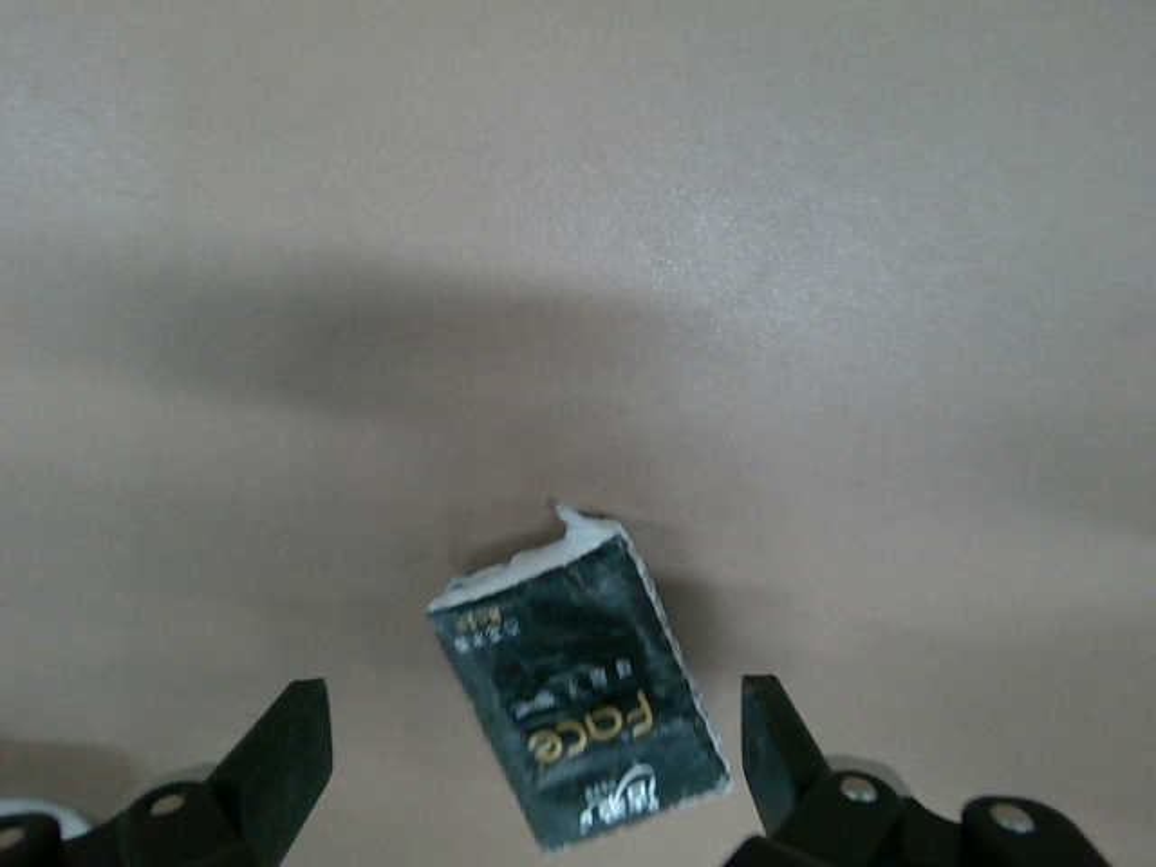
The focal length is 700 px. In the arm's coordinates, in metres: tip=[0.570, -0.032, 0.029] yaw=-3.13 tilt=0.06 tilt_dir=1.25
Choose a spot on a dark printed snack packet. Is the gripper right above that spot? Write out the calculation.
Dark printed snack packet: at (560, 645)
Going straight down, the gripper lands at: (536, 690)
Error right in the picture ≈ 0.006 m
Error up in the picture ≈ 0.012 m
Picture right, in the arm's axes = (cos(yaw), sin(yaw)) = (cos(-3.13), sin(-3.13)) = (-1.000, -0.012)
Picture up, in the arm's axes = (-sin(yaw), cos(yaw)) = (0.012, -1.000)
Move = error right × picture right + error up × picture up = 0.006 × (-1.000, -0.012) + 0.012 × (0.012, -1.000) = (-0.006, -0.012) m
Goal = tip + move = (0.570, -0.032) + (-0.006, -0.012) = (0.564, -0.044) m
Distance to move = √((-0.006)² + (-0.012)²) = 0.013 m
Lined up (within 0.02 m)? 0.013 < 0.02, so yes
